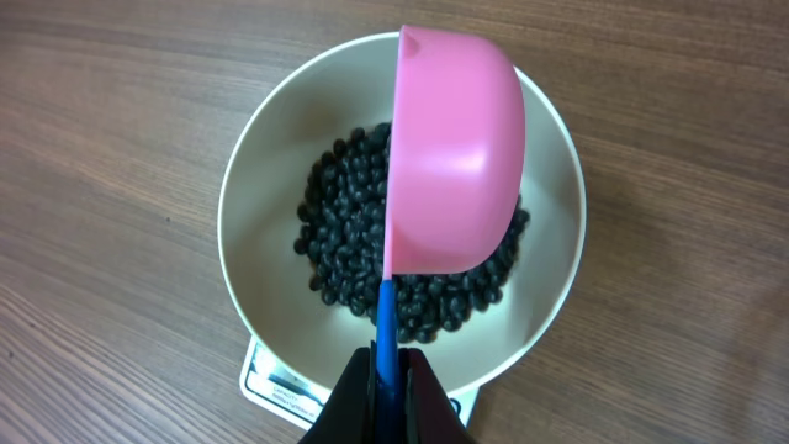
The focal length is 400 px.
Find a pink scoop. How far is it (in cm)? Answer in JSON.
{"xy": [459, 122], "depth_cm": 10.0}
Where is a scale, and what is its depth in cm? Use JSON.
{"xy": [286, 395], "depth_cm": 26.6}
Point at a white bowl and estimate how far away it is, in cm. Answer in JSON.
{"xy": [333, 98], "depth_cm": 22.2}
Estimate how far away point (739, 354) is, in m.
0.22
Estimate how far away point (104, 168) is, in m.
0.36
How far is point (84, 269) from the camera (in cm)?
34.8
